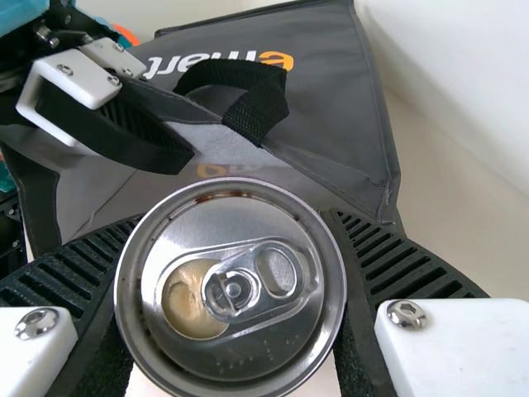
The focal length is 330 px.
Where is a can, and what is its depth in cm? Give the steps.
Position in the image: (230, 293)
Edges: (115, 286), (345, 286)
Apparent size = 345 - 115 = 230 px
Physical size ≈ 5.5 cm
Depth = focal length * physical size / apparent size = 330 * 5.5 / 230 = 7.9 cm
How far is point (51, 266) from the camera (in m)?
0.082
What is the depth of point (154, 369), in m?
0.074
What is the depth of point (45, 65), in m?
0.167
